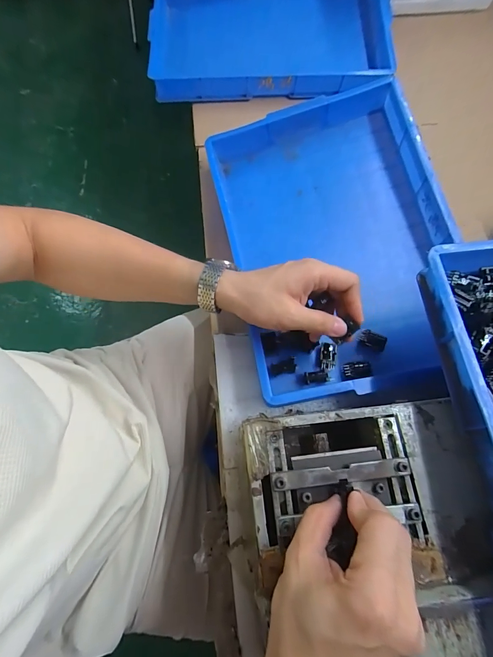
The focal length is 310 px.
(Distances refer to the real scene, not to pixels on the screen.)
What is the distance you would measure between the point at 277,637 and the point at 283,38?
953mm

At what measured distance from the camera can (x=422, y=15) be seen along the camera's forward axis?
0.592m

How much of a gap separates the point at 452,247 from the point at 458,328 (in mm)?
80

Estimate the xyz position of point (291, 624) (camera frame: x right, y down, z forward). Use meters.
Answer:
(0.028, 0.184, 0.195)

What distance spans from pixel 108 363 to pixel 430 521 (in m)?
0.414

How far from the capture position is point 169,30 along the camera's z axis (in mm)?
713

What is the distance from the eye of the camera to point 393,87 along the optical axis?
1.422ft

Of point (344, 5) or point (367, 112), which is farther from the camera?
point (344, 5)

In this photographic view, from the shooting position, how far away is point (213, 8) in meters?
0.655

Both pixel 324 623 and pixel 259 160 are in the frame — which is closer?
pixel 324 623

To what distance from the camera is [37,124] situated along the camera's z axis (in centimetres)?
152.7

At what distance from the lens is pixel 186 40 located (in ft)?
2.361

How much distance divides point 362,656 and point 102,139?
6.727ft

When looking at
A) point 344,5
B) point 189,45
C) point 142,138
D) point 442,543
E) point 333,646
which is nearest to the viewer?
point 333,646

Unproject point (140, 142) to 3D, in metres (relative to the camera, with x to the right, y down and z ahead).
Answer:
(-0.567, -0.993, 1.684)

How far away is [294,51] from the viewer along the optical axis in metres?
0.692

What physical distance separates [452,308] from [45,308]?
138.5 centimetres

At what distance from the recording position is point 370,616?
17.2cm

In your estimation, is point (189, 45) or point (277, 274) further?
point (189, 45)

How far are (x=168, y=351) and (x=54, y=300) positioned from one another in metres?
1.044

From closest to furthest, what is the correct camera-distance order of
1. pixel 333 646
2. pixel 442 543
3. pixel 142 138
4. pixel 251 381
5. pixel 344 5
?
pixel 333 646 < pixel 442 543 < pixel 251 381 < pixel 344 5 < pixel 142 138

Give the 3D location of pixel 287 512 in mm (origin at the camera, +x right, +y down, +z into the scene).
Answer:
(35, 158, 271)

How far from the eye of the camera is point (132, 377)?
439 millimetres
